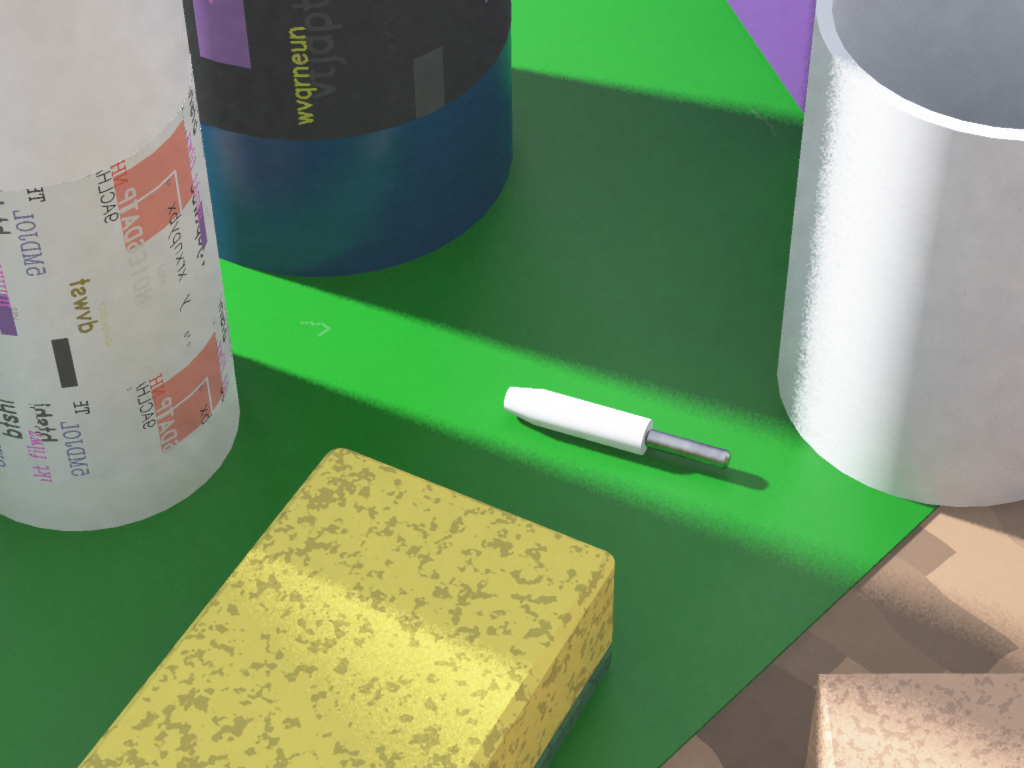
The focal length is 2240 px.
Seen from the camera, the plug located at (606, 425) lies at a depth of 0.466 m.
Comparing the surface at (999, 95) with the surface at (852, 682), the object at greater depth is the surface at (999, 95).
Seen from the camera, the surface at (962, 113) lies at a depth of 0.473 m.
